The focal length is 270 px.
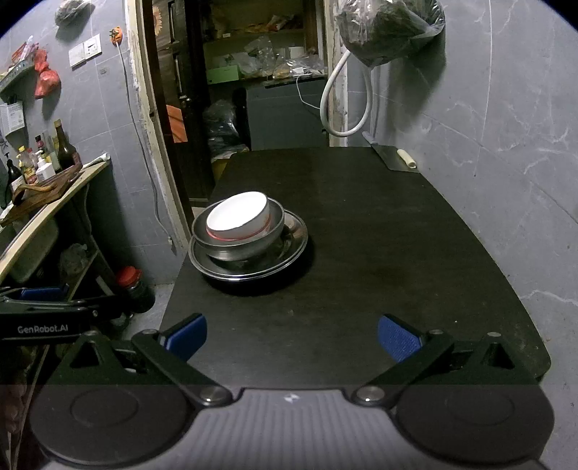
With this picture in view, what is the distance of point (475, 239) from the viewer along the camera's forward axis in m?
0.373

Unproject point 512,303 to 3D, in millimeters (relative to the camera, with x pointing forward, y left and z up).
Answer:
(265, -297, -70)

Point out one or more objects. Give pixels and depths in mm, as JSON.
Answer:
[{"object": "black table", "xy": [379, 235], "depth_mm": 393}, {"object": "white bowl", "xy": [238, 216], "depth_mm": 322}, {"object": "steel plate", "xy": [294, 238], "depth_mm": 352}, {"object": "steel bowl", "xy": [245, 246], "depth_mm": 307}, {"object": "cleaver", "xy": [393, 157], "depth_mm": 630}]

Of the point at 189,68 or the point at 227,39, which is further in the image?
the point at 227,39

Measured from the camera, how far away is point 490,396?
4.3 cm

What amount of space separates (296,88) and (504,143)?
108.0cm

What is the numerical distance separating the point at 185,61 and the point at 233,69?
17.03 inches

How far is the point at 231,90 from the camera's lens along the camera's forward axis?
1712 mm

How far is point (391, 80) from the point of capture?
0.614m

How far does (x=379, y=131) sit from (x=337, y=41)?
1.176 ft

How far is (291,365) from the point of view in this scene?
244 millimetres

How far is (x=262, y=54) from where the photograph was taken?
5.245 feet

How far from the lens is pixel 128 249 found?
3.861 ft

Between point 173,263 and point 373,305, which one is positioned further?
point 173,263

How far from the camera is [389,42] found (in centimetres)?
39.1

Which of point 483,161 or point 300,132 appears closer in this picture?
point 483,161

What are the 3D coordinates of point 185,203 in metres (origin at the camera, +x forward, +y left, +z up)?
(1.178, 0.502, 0.224)

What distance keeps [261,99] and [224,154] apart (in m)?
0.671
